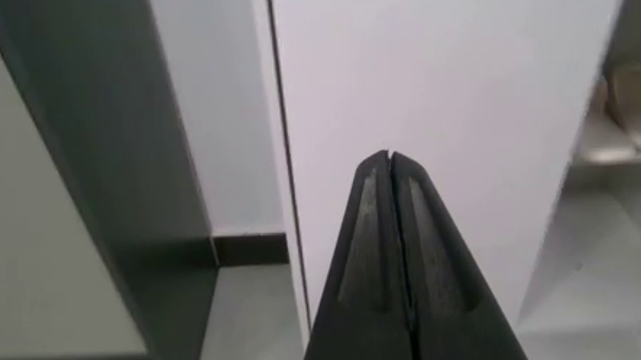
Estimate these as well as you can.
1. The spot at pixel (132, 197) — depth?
About 0.529m from the camera.
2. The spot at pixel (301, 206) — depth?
About 0.437m from the camera.
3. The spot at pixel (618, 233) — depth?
About 0.667m from the camera.
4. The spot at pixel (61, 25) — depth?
About 0.409m from the camera.
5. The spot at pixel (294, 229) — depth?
About 0.451m from the camera.
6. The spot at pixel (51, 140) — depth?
About 0.397m from the camera.
